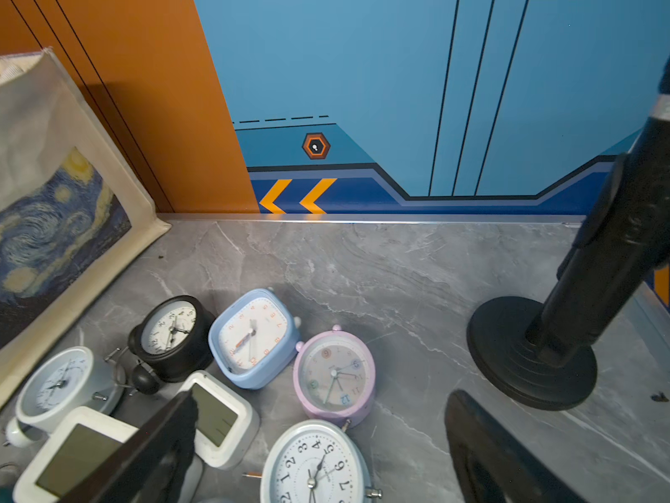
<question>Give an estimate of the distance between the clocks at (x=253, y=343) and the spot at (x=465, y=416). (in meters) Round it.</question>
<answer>0.27</answer>
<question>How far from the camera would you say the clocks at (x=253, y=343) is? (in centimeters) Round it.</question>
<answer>32</answer>
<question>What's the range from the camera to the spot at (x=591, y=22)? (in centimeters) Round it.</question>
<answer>34</answer>
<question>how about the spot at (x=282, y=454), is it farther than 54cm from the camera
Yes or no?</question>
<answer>No.</answer>
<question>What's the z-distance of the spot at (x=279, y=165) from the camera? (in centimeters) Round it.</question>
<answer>50</answer>
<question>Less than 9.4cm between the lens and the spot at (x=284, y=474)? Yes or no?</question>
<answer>No.</answer>
